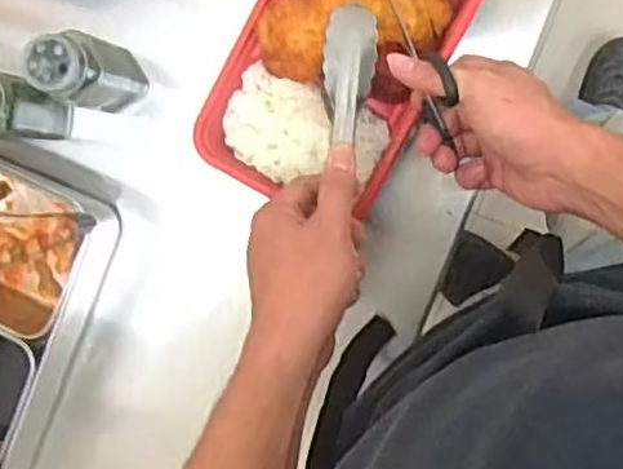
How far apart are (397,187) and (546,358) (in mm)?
316

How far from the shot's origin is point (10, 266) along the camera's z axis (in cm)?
65.3

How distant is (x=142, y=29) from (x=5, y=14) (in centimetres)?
10.9

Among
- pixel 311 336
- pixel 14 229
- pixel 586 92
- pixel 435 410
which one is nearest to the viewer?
pixel 435 410

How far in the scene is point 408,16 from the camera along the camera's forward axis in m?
0.541

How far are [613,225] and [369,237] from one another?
228mm

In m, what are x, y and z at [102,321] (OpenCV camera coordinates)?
(-0.160, 0.066, 0.652)

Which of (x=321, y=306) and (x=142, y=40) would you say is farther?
(x=142, y=40)

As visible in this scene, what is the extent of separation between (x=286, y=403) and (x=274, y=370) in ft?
0.060

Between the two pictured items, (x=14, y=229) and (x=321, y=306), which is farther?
(x=14, y=229)

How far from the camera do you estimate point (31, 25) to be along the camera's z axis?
0.698 meters

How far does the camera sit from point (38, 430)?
662mm

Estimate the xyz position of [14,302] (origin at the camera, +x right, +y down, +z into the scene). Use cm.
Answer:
(-22.5, 5.1, 64.8)

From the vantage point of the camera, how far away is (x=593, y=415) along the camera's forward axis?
0.273 meters

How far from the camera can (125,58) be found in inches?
24.18

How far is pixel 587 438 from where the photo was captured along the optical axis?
265 mm

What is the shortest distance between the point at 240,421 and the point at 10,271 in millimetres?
315

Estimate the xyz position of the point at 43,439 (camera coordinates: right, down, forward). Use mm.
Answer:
(-207, 159, 666)

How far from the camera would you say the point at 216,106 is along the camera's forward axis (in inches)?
23.07

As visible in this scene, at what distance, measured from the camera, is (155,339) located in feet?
2.212

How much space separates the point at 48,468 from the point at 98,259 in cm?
17.3

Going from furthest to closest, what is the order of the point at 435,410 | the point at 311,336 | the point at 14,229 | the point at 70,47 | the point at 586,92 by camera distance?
the point at 586,92
the point at 14,229
the point at 70,47
the point at 311,336
the point at 435,410

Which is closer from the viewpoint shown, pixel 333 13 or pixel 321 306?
pixel 321 306
